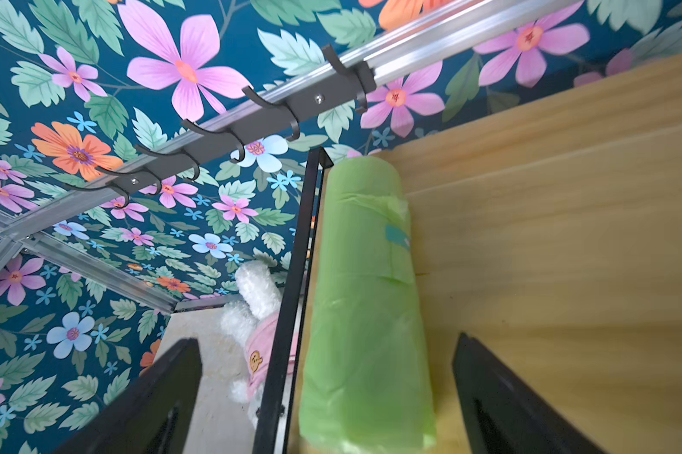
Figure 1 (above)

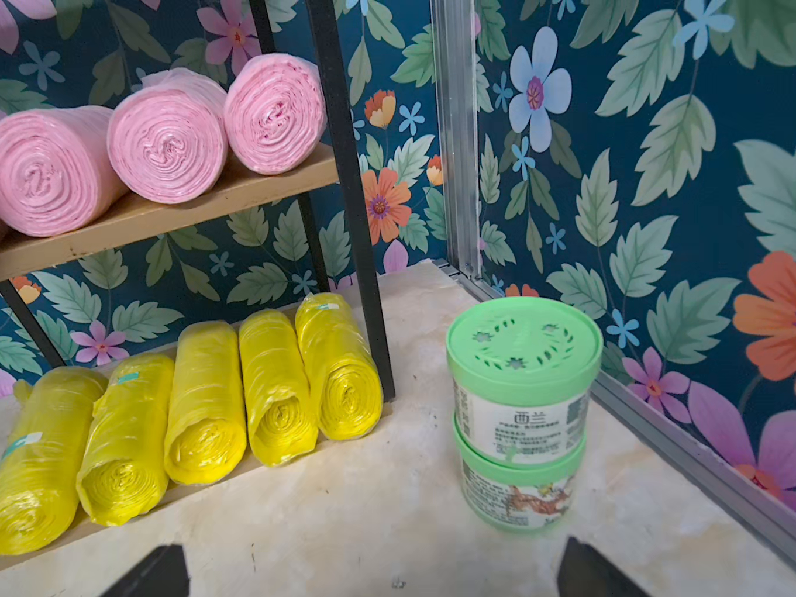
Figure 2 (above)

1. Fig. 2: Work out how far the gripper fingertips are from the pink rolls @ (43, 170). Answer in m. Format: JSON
{"value_m": 0.201}
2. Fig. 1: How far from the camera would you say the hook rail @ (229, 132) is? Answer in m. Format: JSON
{"value_m": 0.313}
